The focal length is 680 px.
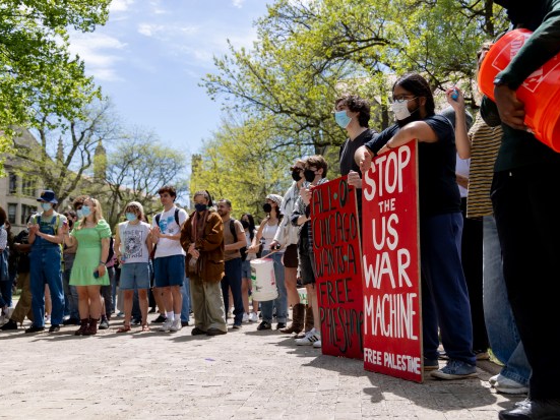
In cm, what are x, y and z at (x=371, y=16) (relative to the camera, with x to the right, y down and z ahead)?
(299, -631, 2221)

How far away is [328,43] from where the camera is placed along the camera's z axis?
73.9 ft

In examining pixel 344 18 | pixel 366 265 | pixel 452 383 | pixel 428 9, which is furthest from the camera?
pixel 344 18

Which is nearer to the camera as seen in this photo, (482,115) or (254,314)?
(482,115)

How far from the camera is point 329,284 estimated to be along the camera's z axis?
6109mm

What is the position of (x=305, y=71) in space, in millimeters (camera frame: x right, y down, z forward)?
(876, -4762, 23446)

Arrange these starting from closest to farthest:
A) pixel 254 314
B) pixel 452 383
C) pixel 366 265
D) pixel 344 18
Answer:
pixel 452 383, pixel 366 265, pixel 254 314, pixel 344 18

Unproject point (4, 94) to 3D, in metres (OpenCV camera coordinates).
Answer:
(-8.52, -3.58, 21.15)

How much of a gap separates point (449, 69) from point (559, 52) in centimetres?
1663

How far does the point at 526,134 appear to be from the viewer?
2.95 meters

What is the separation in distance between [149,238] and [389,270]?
6.49 m

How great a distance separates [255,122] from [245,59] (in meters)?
2.66

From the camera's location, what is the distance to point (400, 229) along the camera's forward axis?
4.55 meters

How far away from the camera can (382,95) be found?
810 inches

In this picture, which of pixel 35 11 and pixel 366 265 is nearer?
pixel 366 265

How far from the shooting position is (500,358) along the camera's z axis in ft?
13.9

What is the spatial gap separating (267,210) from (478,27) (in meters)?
10.4

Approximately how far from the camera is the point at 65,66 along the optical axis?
21.8m

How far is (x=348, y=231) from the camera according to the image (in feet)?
19.1

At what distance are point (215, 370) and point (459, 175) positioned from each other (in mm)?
2617

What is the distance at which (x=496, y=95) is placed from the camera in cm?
278

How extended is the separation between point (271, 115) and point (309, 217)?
19.5 meters

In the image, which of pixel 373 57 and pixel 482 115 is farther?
pixel 373 57
